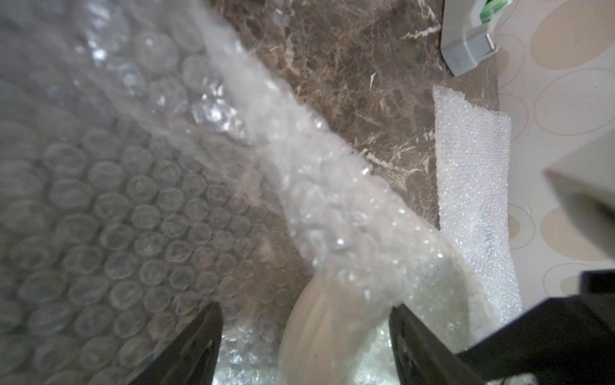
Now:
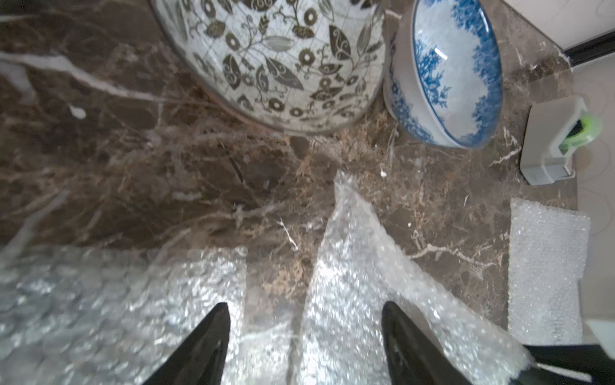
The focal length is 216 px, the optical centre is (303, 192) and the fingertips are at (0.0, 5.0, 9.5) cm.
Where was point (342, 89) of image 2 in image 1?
out of view
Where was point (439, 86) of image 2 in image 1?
out of view
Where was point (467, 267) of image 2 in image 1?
[383, 175]
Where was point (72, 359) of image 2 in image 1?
out of view
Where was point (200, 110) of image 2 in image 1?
out of view
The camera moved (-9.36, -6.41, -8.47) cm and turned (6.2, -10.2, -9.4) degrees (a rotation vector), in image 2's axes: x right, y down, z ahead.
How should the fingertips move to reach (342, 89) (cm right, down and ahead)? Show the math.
In image 1: out of view, so can't triangulate
Depth ~ 13.5 cm
Right of the camera ~ 2.4 cm
Down from the camera ~ -6.0 cm
Offset = (right, down, depth) - fingertips = (2.4, -6.0, 13.5) - (0.0, 5.0, 9.5) = (2.4, -11.0, 4.0) cm
Would closing now pinch that exact spot? no
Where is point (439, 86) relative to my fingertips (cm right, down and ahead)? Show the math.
In image 1: out of view, so can't triangulate
Depth ~ 20.9 cm
Right of the camera ~ 13.2 cm
Down from the camera ~ -9.7 cm
Offset = (right, down, depth) - fingertips = (13.2, -9.7, 20.9) - (0.0, 5.0, 9.5) = (13.2, -14.7, 11.4) cm
Would closing now pinch that exact spot? no
